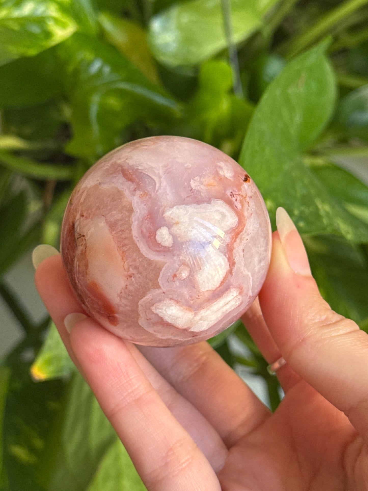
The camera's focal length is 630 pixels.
**would the polished stone sphere at pixel (166, 241) be more than 10cm across**
No

**So how far away from us is the polished stone sphere at pixel (166, 241) in this picture? Reply in plain English.**
The camera is 16.4cm from the polished stone sphere at pixel (166, 241).

